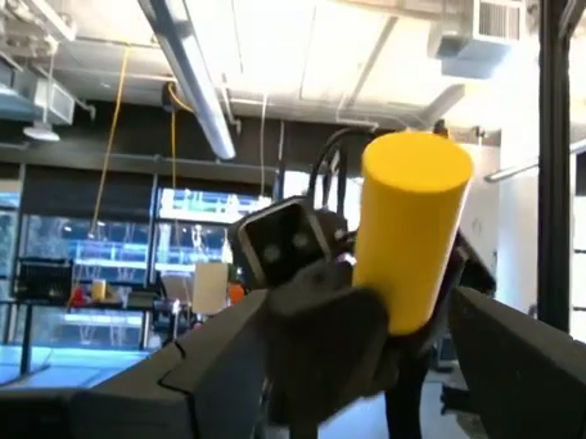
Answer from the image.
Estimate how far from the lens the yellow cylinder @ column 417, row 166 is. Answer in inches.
4.2 inches
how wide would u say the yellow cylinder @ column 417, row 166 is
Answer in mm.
26 millimetres
